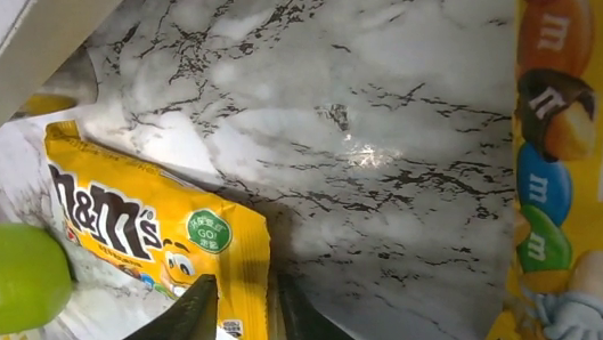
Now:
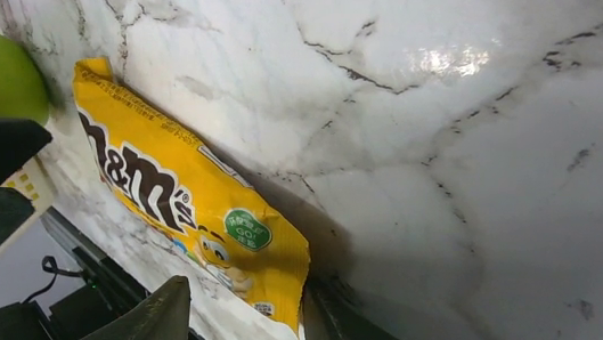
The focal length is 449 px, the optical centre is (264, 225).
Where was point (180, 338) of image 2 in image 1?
on the gripper
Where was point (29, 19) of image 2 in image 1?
hidden
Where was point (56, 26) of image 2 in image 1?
hidden
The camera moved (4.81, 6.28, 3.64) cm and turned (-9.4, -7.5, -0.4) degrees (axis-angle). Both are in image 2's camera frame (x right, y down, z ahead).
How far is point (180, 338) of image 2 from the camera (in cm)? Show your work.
Match in image 1: it moves with the camera, so can't triangulate
Depth by eye ≈ 13.1 cm
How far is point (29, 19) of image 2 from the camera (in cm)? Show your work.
Match in image 1: hidden, so can't triangulate
Depth by eye ≈ 23.6 cm
